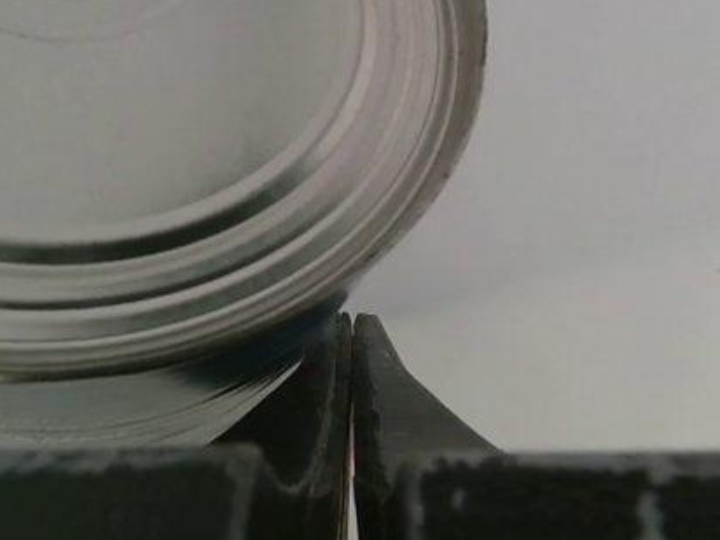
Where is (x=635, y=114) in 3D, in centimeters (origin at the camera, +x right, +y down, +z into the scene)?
(8.9, -5.0, 21.7)

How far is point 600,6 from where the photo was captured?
230mm

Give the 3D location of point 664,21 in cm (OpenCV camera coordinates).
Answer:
(10.7, -8.7, 23.5)

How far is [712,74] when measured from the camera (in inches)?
9.10

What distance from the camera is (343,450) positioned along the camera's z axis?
0.282 ft

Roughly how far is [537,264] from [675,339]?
45 mm

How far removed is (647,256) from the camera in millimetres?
198

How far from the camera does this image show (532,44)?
217 mm

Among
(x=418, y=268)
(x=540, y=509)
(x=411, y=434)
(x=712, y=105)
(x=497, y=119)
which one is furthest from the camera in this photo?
(x=712, y=105)

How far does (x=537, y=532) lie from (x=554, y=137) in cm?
18.9

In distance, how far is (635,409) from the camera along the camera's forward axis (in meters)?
0.180

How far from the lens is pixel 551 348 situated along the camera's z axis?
0.181 metres

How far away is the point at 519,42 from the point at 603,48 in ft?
0.102

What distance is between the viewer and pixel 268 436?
84 millimetres

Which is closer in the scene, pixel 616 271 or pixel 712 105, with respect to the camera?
pixel 616 271

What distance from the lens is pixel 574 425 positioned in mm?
174

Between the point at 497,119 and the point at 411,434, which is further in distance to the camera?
the point at 497,119

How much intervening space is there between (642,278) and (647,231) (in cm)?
1.6

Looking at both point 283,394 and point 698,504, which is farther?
point 283,394

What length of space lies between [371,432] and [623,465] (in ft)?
0.176

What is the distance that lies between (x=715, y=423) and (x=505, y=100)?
4.30 inches

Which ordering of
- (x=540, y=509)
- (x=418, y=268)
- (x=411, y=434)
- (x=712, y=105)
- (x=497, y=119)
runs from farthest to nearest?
1. (x=712, y=105)
2. (x=497, y=119)
3. (x=418, y=268)
4. (x=411, y=434)
5. (x=540, y=509)

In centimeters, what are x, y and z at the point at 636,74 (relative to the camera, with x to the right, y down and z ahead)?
(9.2, -6.5, 22.3)
